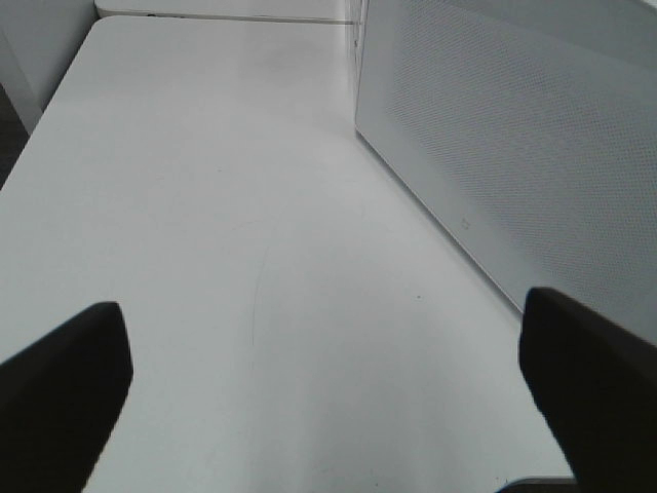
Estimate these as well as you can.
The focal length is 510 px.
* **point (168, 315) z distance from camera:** 411 millimetres
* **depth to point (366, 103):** 524 millimetres
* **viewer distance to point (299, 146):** 551 millimetres
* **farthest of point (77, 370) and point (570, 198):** Point (570, 198)
